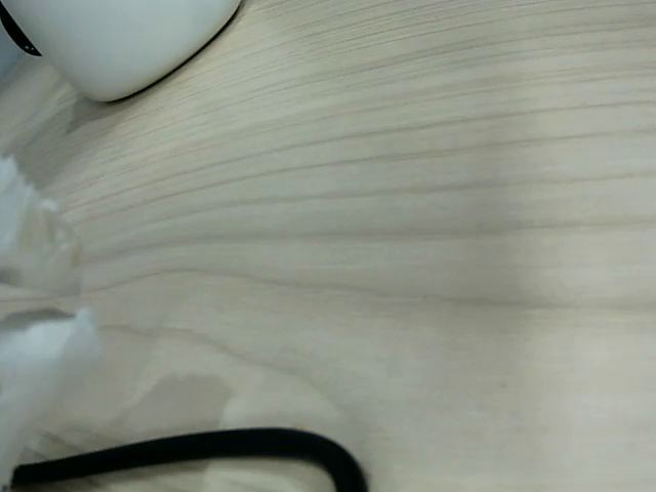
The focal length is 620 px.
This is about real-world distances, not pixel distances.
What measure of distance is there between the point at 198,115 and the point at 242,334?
3.03 inches

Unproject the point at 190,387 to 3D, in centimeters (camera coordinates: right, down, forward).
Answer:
(-2.7, 2.0, 9.3)

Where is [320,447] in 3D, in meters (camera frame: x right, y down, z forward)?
(-0.005, 0.024, 0.075)

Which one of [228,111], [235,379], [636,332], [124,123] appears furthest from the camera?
[124,123]

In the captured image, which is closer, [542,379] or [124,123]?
[542,379]

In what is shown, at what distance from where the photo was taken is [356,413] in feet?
0.253

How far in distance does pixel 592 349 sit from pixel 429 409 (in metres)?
0.021

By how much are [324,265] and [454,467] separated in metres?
0.041

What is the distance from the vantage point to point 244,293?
0.329ft

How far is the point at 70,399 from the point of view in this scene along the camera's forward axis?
10.5 cm

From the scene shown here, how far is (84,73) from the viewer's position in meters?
0.163

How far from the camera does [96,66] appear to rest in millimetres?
161

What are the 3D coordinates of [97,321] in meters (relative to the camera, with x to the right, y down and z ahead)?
(-0.053, 0.013, 0.115)

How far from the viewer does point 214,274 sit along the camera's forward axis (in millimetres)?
107

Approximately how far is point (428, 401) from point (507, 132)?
0.154ft

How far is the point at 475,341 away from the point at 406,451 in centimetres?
1.6

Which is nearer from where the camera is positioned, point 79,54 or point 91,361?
point 91,361

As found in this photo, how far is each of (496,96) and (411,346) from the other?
49mm

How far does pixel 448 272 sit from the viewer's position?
84mm

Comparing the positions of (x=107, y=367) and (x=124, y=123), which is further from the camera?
(x=124, y=123)

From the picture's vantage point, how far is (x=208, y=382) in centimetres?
9.2

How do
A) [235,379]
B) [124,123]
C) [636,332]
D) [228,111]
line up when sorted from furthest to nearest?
[124,123] > [228,111] > [235,379] > [636,332]

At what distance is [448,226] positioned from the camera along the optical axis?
0.089 metres
